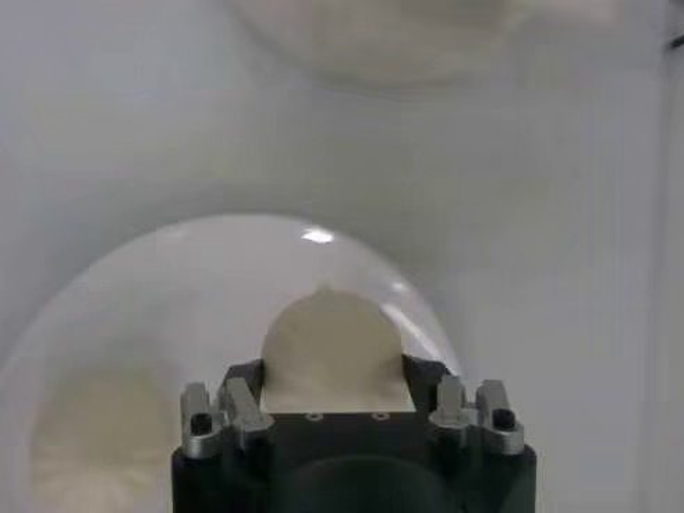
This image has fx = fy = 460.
Compute the depth of the point at (x=566, y=268) in camera coordinates. Use cm.
Answer: 39.5 cm
how far away is the point at (x=654, y=476) from the camera in this shot
Use cm.
Answer: 41.5 cm
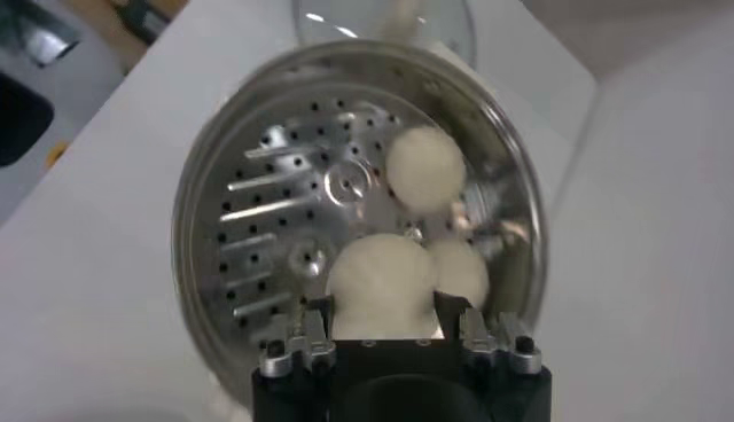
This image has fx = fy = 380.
Compute the depth of the point at (x=311, y=204) in camera coordinates. Use cm.
Answer: 33.0 cm
how far away is the tray at (x=264, y=231) from the camera in this shot
Use cm.
Answer: 31.3 cm
